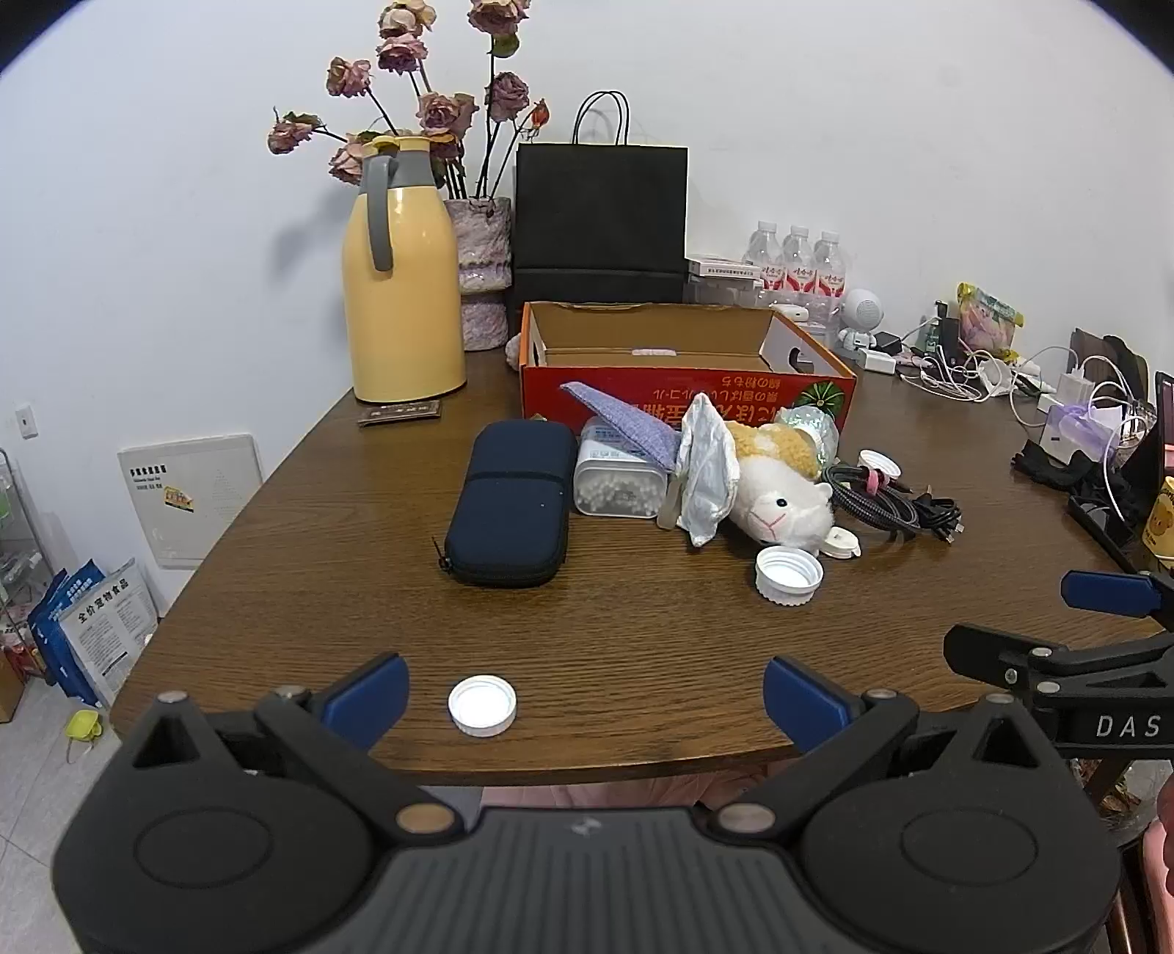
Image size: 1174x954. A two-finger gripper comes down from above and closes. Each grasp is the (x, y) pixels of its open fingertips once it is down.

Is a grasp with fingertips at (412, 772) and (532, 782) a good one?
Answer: No

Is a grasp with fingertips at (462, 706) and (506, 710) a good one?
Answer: No

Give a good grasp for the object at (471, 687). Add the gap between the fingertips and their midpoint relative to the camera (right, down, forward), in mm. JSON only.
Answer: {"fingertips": [[426, 719], [539, 701]], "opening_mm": 52, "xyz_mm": [-47, 81, 232]}

